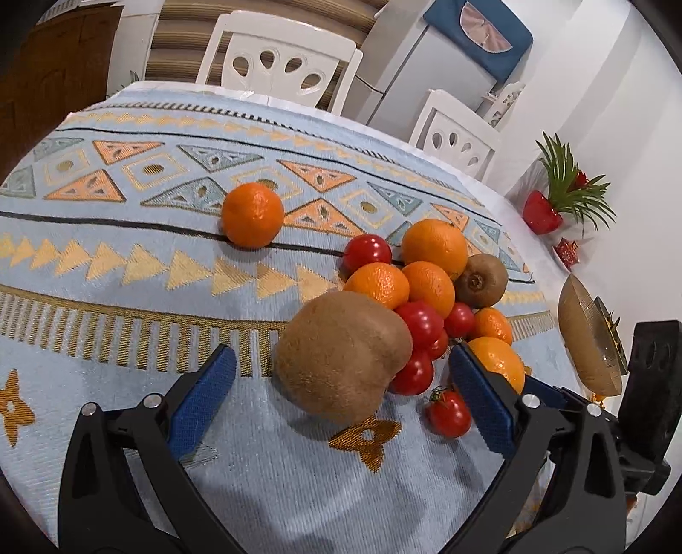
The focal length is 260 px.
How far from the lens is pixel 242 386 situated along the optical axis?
111mm

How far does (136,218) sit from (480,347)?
240 mm

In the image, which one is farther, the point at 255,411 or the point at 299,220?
the point at 299,220

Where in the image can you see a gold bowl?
[590, 336]

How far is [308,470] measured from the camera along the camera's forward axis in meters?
0.10

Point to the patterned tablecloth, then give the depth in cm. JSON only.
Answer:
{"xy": [128, 298], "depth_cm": 10.4}

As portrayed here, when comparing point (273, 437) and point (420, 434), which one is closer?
point (273, 437)

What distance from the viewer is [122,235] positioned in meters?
0.12

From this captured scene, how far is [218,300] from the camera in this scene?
0.431ft

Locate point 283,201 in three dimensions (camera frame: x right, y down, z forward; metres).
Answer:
(-0.046, -0.058, 0.203)

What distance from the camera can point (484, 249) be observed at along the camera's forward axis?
32.6 cm

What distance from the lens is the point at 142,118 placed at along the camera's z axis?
189 millimetres

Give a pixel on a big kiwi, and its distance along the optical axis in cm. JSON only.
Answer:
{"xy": [341, 362], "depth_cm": 9.6}

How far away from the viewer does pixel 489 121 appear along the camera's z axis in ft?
2.56

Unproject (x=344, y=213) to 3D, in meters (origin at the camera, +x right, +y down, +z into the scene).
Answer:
(0.003, -0.052, 0.228)

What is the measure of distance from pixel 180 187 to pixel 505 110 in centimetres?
110.0

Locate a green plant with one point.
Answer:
[564, 186]

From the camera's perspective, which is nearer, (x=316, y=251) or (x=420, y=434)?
(x=420, y=434)

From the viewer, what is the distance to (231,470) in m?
0.08

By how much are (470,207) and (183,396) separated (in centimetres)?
45.3

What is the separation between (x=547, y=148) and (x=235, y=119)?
90.8cm
